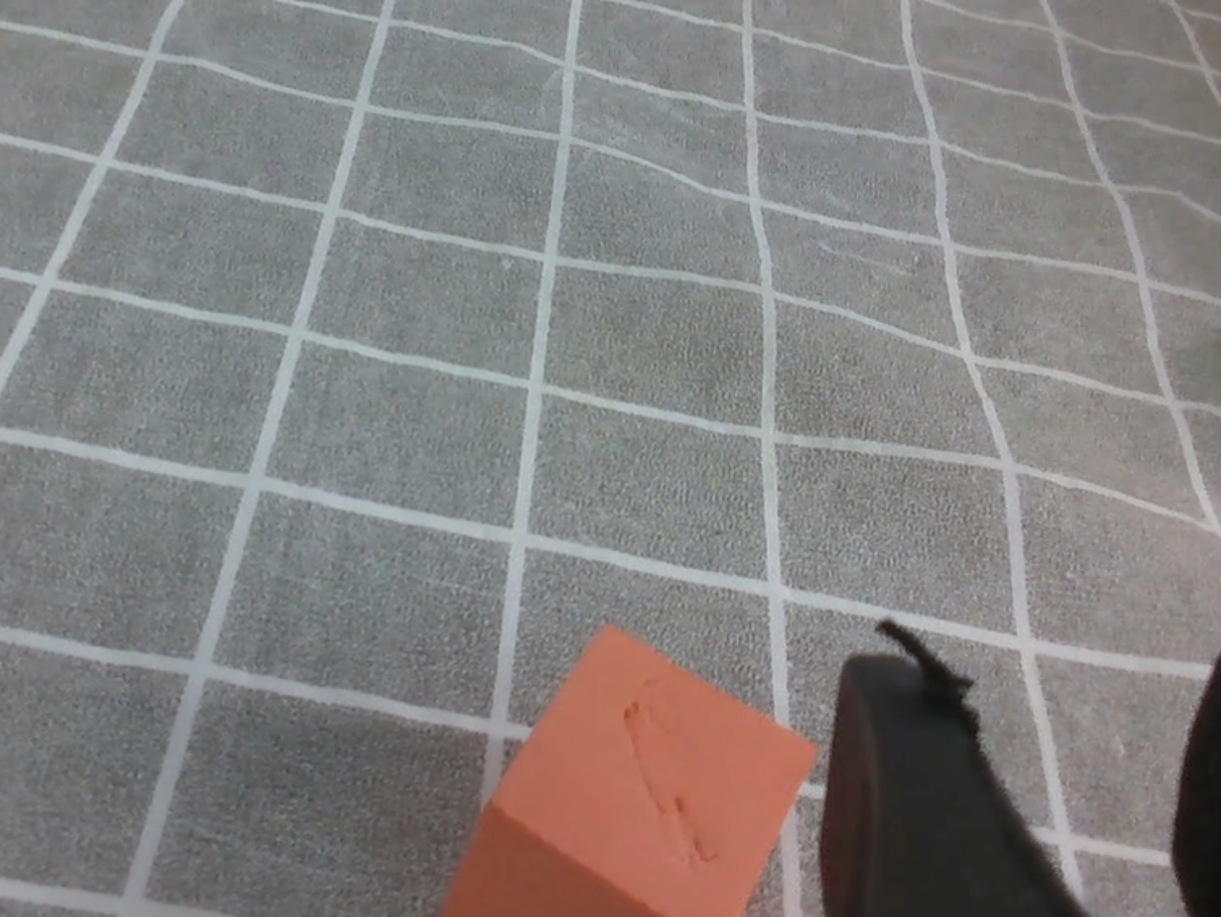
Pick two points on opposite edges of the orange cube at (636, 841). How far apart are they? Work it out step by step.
True size ~ 3.4 cm
Opposite edges: (507, 768), (748, 905)
Size in pixels = sqrt((748 - 507)**2 + (905 - 768)**2) = 277 px
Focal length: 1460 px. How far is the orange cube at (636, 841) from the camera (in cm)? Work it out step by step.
Depth = focal length * true size / size in pixels = 1460 * 3.4 / 277 = 17.9 cm
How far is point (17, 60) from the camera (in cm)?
32.2
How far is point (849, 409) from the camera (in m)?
0.30
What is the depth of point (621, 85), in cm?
37.3
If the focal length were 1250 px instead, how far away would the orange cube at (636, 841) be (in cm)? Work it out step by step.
Depth = focal length * true size / size in pixels = 1250 * 3.4 / 277 = 15.3 cm
